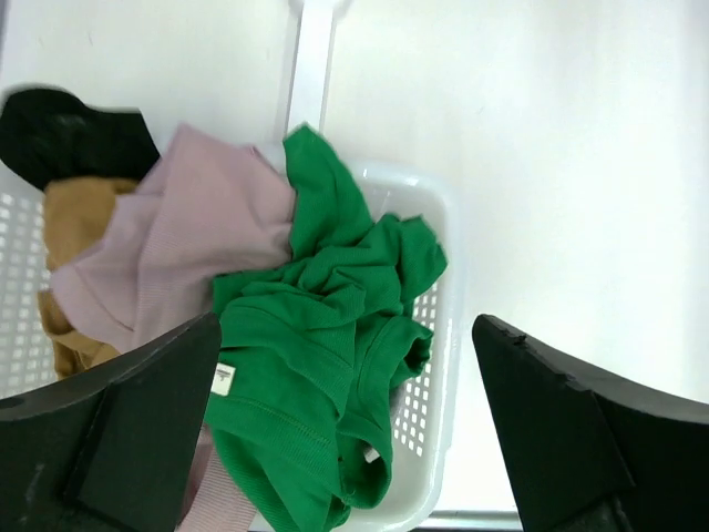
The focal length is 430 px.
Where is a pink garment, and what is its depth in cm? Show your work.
Location: (211, 213)
Endpoints: (104, 342), (263, 160)
Span in pixels = √((263 - 104)² + (342 - 160)²) = 242 px
Actual span ≈ 14.9 cm
Depth = focal length × actual span / span in pixels = 430 × 14.9 / 242 = 26.5 cm
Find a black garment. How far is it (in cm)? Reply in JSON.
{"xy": [55, 137], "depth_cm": 29.4}
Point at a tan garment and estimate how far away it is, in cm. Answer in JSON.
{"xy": [80, 204], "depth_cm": 30.7}
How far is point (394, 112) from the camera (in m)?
0.43
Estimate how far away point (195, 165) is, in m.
0.27
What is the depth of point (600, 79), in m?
0.46
